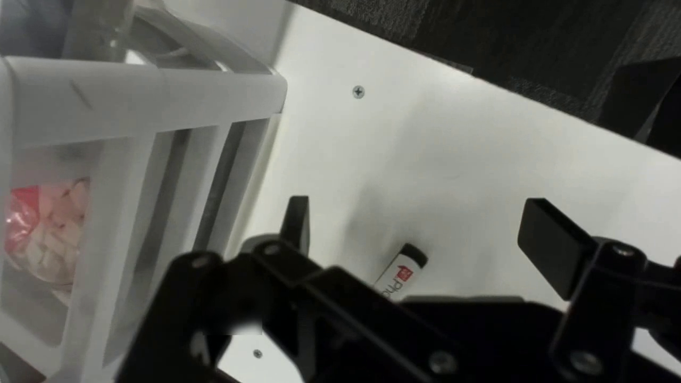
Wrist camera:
Q1. Estimate the distance that separates the spot seen at x=399, y=273 and the point at x=499, y=168.
A1. Roughly 91 mm in a straight line.

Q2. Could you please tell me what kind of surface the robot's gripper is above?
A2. It is above a smooth white surface with screws set into it.

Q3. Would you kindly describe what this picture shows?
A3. A black gripper is over a white surface with a white and black cylindrical item on it, beside a white-framed drawer unit with clear drawers, one of which holds a bag of pale pieces.

Q4. Are the camera and the point at x=54, y=131 less than 50 mm apart? (yes/no)
A4. No

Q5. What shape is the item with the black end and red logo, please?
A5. Cylindrical, like a short tube

